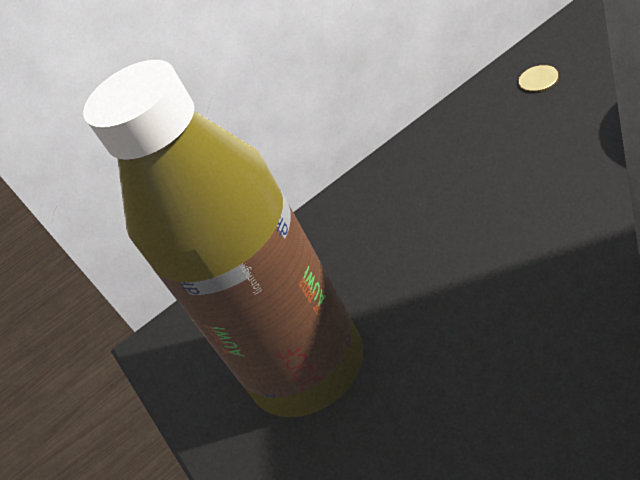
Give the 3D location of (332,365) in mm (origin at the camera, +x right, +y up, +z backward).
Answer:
(5, -47, -316)

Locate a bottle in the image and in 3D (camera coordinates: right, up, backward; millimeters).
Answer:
(225, 243), at (-29, -1, -260)

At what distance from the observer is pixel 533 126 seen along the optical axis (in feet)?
1.28

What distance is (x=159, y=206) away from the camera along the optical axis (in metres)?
0.25

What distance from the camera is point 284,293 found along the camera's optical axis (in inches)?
11.19

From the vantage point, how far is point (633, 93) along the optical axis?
0.805ft

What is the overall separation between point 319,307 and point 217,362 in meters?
0.08

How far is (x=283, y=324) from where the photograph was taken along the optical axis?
29.1cm

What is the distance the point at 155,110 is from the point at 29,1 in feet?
1.39

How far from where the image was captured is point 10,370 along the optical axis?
1.82 meters

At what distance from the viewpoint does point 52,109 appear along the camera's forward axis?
0.65 metres

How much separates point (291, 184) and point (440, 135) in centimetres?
41.4

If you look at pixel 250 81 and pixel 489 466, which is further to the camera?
pixel 250 81

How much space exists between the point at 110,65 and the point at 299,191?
237mm

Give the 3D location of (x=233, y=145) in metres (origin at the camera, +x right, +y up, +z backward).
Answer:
(-0.027, 0.030, -0.265)

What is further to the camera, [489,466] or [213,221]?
[489,466]

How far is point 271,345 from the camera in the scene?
11.61 inches

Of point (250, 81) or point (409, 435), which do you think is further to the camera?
point (250, 81)
